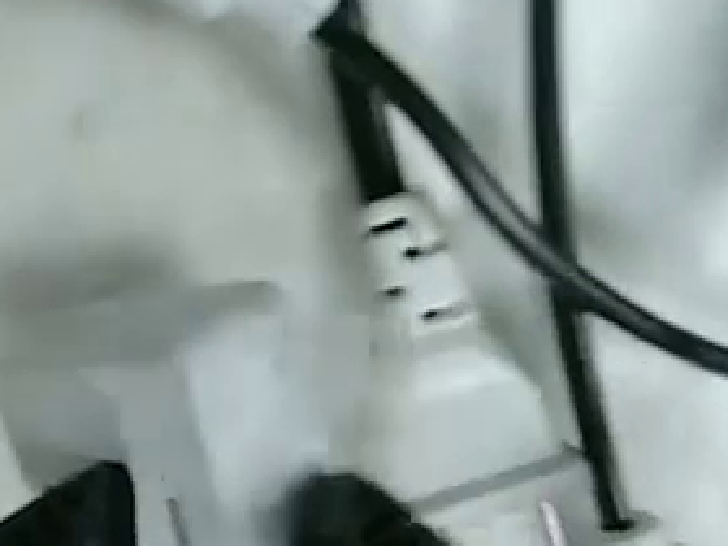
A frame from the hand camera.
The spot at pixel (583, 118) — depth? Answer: Approx. 5.5 inches.
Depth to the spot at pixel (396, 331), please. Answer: Approx. 5.5 inches.
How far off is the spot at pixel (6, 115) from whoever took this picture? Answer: Approx. 5.1 inches.
